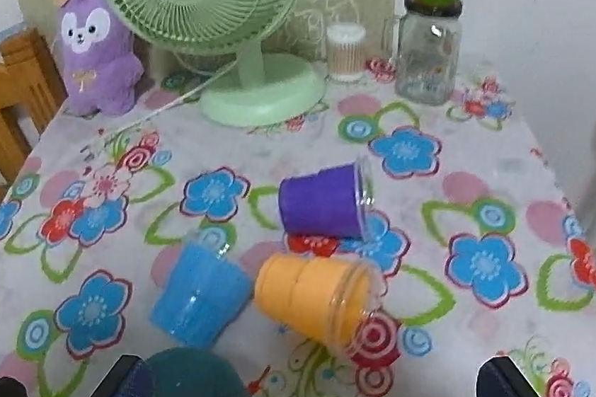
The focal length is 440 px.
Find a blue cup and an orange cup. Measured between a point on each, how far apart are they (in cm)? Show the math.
Blue cup: at (198, 294), depth ≈ 32.2 cm
Orange cup: at (315, 298), depth ≈ 30.8 cm
Difference in the image plane ≈ 8.9 cm
Depth difference = 32.2 − 30.8 = 1.4 cm
Straight-line distance = √(difference in the image plane² + depth difference²) = √(8.9² + 1.4²) = 9.0 cm
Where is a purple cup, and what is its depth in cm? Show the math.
Pixel: (324, 202)
Edge pixels: (278, 208), (362, 200)
Apparent span = √((362 − 278)² + (208 − 200)²) = 84 px
Physical span ≈ 7.7 cm
Depth = focal length × physical span ÷ apparent span = 440 × 7.7 ÷ 84 = 40.3 cm
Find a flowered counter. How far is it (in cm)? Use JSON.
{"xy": [487, 183], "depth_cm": 45.8}
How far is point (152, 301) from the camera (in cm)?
38.7
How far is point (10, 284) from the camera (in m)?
0.41
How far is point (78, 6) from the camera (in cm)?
50.0
